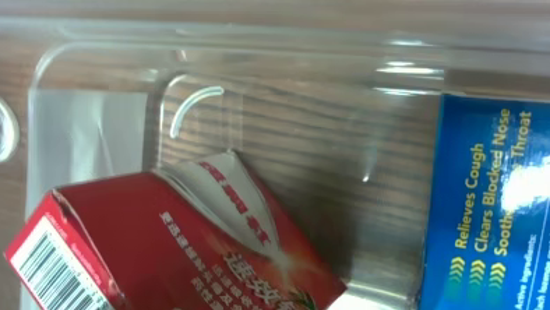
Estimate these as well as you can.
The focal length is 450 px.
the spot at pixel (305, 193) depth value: 180mm
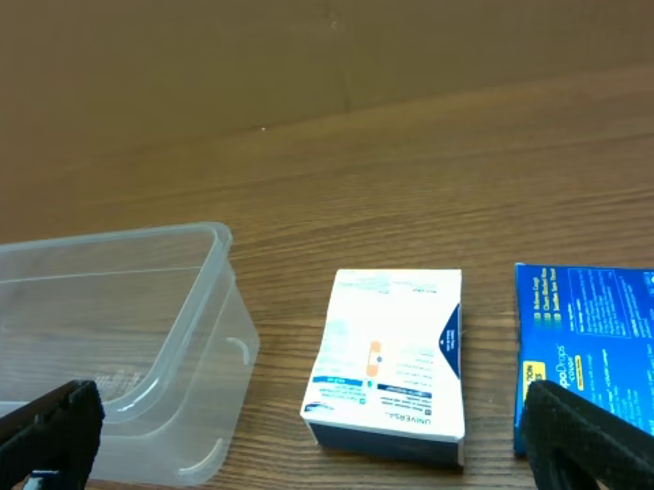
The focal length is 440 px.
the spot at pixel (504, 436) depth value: 236mm
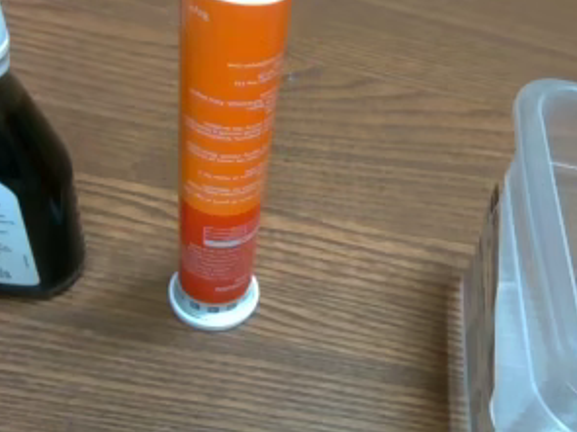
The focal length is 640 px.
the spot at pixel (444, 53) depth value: 413mm
